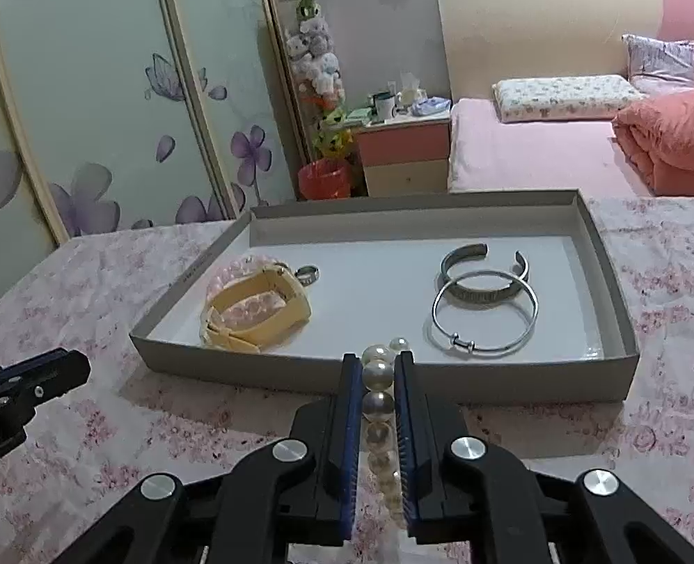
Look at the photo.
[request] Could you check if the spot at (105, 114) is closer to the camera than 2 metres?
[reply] Yep.
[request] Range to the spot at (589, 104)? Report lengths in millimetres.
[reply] Depth: 1400 millimetres.
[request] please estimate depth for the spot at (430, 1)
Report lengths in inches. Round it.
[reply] That's 69 inches.
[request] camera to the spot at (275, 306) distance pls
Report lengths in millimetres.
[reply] Approximately 336 millimetres.
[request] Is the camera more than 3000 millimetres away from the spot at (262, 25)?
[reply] Nope.
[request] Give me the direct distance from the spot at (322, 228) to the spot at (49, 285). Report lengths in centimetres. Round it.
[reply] Approximately 40 centimetres.
